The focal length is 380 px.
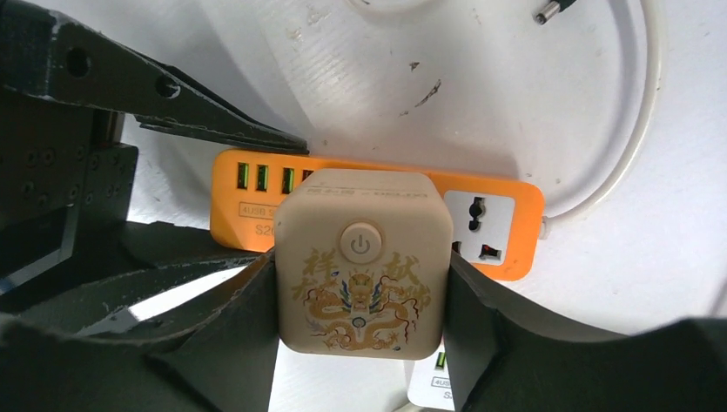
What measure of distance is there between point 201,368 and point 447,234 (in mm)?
72

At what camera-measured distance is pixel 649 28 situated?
0.591ft

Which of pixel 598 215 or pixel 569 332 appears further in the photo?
pixel 598 215

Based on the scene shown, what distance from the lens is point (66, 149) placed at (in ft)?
0.447

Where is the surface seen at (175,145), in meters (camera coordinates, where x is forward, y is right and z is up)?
(0.206, -0.104, 0.033)

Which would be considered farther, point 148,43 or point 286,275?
point 148,43

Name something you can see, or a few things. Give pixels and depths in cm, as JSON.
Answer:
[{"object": "strip", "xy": [497, 225], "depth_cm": 17.2}]

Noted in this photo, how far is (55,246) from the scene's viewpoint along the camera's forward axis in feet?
0.435

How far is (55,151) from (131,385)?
0.387 ft

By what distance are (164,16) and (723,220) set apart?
0.324 metres

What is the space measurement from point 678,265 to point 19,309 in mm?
318

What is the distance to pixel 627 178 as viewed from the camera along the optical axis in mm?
206

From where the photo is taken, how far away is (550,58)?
0.186 metres

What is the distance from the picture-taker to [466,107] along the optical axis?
19.5 cm

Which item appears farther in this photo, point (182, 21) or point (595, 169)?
point (595, 169)

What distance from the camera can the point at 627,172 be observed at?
0.205 meters

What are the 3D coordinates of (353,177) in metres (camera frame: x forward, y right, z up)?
(0.137, -0.004, 0.011)

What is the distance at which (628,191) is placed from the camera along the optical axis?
209mm
